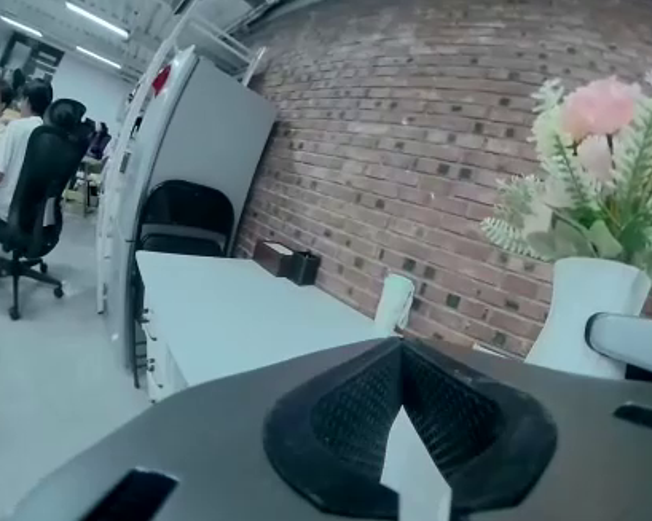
Query: Depth estimate for pixel column 235, row 319, please.
Result: About 63.6 cm from the camera.
Query: Estimate, in the real 3D scene, the distance from pixel column 235, row 319 to pixel column 313, row 99.
Result: roughly 110.1 cm
Query: From where this photo was taken, how far away is pixel column 313, row 99?
Result: Its depth is about 111.3 cm.
